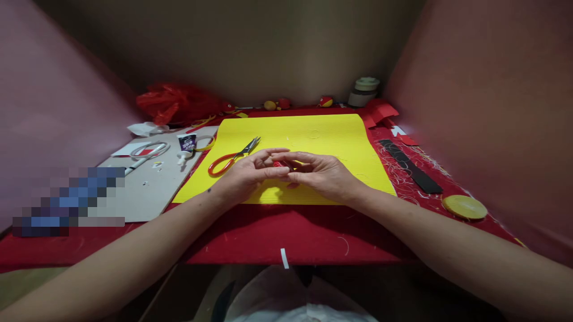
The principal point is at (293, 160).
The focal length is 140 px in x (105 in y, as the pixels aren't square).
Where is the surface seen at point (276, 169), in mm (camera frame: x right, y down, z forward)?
(-23, 15, 188)

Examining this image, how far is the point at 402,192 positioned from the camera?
241 millimetres

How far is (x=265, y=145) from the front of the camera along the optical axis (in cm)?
36.0

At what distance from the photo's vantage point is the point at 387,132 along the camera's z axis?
0.367 metres

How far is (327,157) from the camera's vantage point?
181 mm

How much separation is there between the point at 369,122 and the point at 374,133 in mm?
51

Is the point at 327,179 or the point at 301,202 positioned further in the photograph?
the point at 301,202

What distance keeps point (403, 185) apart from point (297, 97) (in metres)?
0.481

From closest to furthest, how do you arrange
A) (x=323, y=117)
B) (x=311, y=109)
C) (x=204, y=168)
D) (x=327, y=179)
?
(x=327, y=179) → (x=204, y=168) → (x=323, y=117) → (x=311, y=109)

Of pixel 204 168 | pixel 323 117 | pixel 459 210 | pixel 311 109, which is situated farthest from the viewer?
pixel 311 109

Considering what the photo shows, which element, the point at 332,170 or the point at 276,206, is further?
the point at 276,206

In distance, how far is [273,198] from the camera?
0.246 m

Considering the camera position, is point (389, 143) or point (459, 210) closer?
point (459, 210)

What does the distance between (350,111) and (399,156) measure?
261 mm

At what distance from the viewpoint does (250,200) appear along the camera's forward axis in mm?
238

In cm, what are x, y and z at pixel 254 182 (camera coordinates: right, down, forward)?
(-5.1, 3.7, 18.3)

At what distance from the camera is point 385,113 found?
36.7cm

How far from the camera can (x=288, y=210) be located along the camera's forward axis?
23.2 centimetres

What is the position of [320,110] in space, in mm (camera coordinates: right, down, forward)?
(92, -234, 493)

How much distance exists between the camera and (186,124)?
1.601 feet

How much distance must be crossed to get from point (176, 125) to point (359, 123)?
59.1cm

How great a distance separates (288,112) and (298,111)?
38 millimetres

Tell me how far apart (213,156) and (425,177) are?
44.3 centimetres
